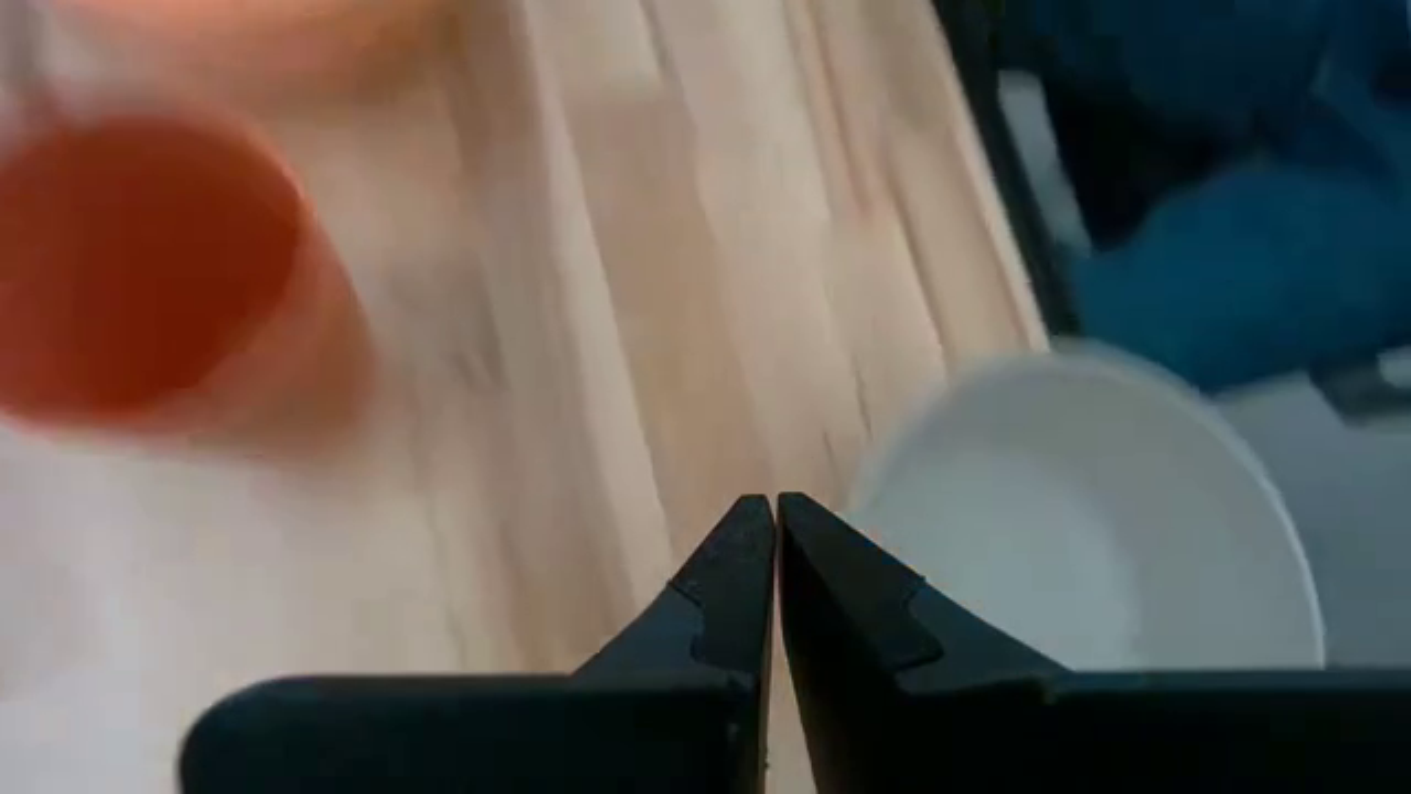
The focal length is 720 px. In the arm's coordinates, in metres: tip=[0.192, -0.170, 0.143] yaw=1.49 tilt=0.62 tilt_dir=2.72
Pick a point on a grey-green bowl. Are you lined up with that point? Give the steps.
Grey-green bowl: pixel (1103, 519)
Spot straight below the gripper: (641, 554)
Error right in the picture ≈ 0.193 m
Error up in the picture ≈ 0.015 m
Picture right, in the arm's axes = (cos(yaw), sin(yaw)) = (cos(1.49), sin(1.49)) = (0.081, 0.997)
Picture up, in the arm's axes = (-sin(yaw), cos(yaw)) = (-0.997, 0.081)
Move = error right × picture right + error up × picture up = 0.193 × (0.081, 0.997) + 0.015 × (-0.997, 0.081) = (0.001, 0.194) m
Target = tip + move = (0.192, -0.170) + (0.001, 0.194) = (0.193, 0.024) m
Distance to move = √(0.001² + 0.194²) = 0.194 m
Lined up (within 0.02 m)? 0.194 ≥ 0.02, so no
